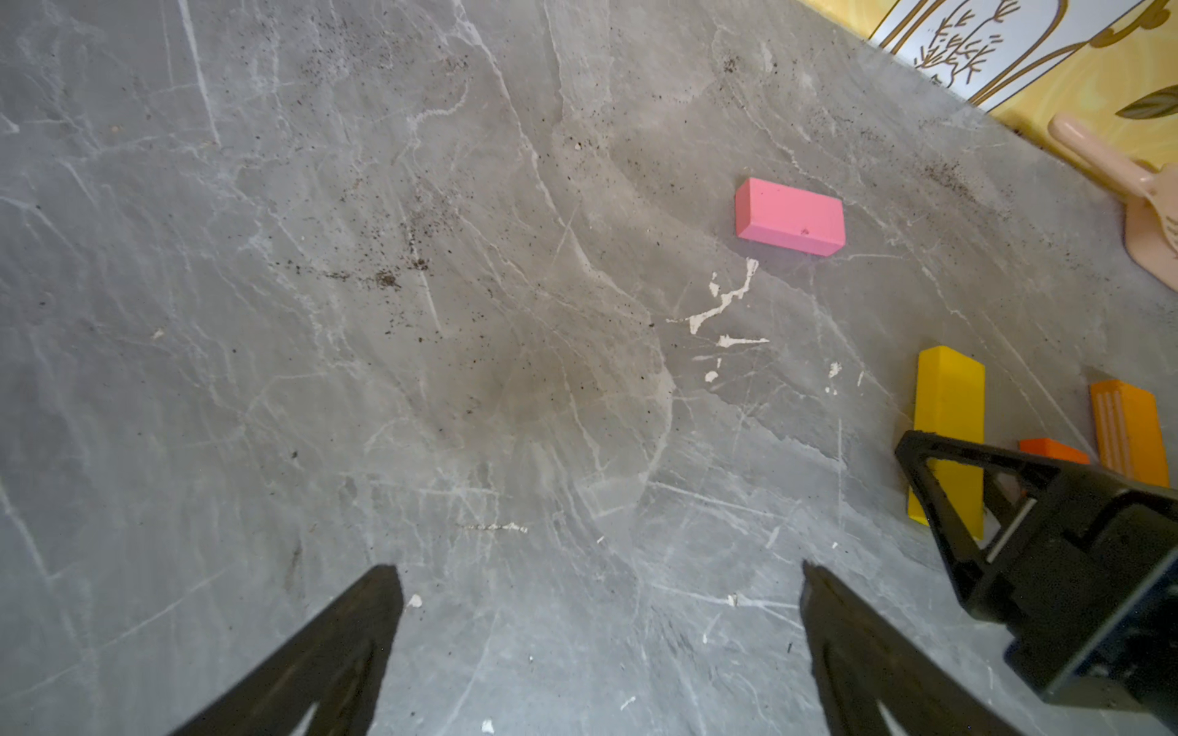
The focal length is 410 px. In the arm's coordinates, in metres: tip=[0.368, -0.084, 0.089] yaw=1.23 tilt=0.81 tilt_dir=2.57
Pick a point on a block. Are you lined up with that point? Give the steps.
Block: at (783, 216)
Going straight down, the gripper lands at: (546, 549)
Offset right in the picture ≈ 0.123 m
Offset up in the picture ≈ 0.157 m
Picture right, in the arm's axes = (cos(yaw), sin(yaw)) = (cos(1.23), sin(1.23)) = (0.334, 0.942)
Picture up, in the arm's axes = (-sin(yaw), cos(yaw)) = (-0.942, 0.334)
Move = offset right * picture right + offset up * picture up = 0.123 * (0.334, 0.942) + 0.157 * (-0.942, 0.334) = (-0.107, 0.168) m
New position = tip + move = (0.368, -0.084) + (-0.107, 0.168) = (0.261, 0.084) m
Length of the move = sqrt((-0.107)^2 + 0.168^2) = 0.199 m
Lined up (within 0.02 m)? 0.199 >= 0.02, so no
